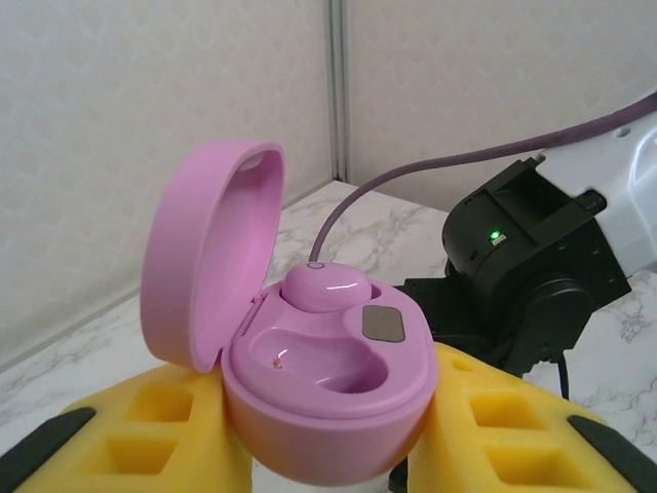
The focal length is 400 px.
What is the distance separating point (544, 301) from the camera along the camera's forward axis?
175 millimetres

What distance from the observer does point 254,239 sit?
0.102 metres

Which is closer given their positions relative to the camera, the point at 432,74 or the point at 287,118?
the point at 432,74

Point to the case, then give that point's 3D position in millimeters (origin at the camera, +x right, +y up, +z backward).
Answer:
[329,401], at (1, -24, -61)

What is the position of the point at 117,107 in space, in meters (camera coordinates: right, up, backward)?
(-0.281, 0.187, -0.539)

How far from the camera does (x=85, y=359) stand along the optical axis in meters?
0.517

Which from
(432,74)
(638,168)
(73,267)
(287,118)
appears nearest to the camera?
(638,168)

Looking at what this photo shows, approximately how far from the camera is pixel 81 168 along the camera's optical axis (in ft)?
1.735

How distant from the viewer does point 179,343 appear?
0.206 feet

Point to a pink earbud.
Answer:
[326,286]

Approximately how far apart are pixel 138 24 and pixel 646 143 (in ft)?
1.893

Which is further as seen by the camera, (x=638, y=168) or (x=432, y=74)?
(x=432, y=74)

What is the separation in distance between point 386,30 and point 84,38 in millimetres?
529

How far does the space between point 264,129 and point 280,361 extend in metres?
0.743

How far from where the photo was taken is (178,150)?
636 millimetres

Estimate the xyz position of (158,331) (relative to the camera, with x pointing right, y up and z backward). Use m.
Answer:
(-0.026, -0.013, -0.062)

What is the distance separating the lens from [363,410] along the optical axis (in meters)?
0.060

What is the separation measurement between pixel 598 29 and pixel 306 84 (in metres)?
0.500

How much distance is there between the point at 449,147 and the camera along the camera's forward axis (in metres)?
0.803
